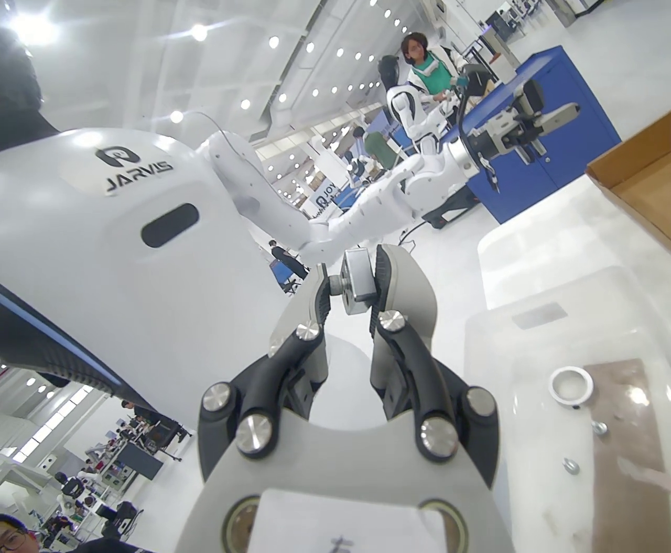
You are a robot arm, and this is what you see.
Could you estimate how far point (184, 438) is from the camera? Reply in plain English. The distance from the camera to point (184, 438) is 375.3 cm.
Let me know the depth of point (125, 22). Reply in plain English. From the look of it, point (125, 22) is 254.4 cm from the camera.
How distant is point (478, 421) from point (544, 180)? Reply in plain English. The 3D distance between point (544, 180) and point (478, 421) comes to 160.7 cm.
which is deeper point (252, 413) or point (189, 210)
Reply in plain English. Between point (252, 413) and point (189, 210), the more distant from the lens is point (189, 210).
